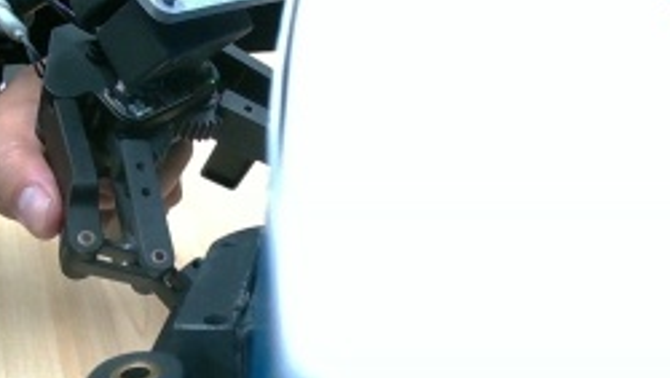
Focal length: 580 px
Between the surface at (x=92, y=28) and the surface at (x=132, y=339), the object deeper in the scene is the surface at (x=132, y=339).
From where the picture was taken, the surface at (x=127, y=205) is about 0.193 metres away.
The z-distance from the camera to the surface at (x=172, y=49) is 0.189 metres.
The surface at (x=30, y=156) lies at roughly 0.205 metres from the camera.
